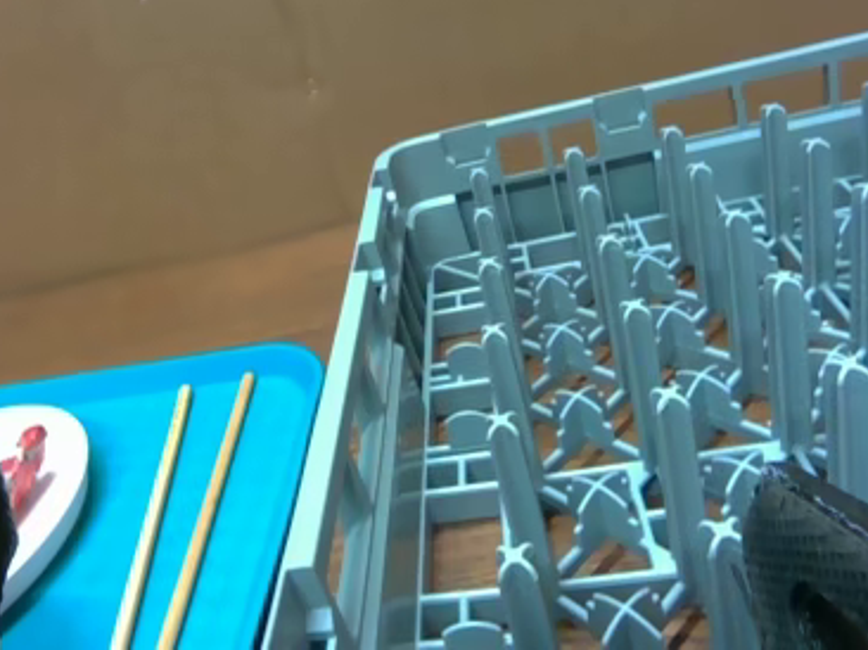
How far do the arm's fingertips sit from the chopstick at x=183, y=397, in mm?

about 392 millimeters

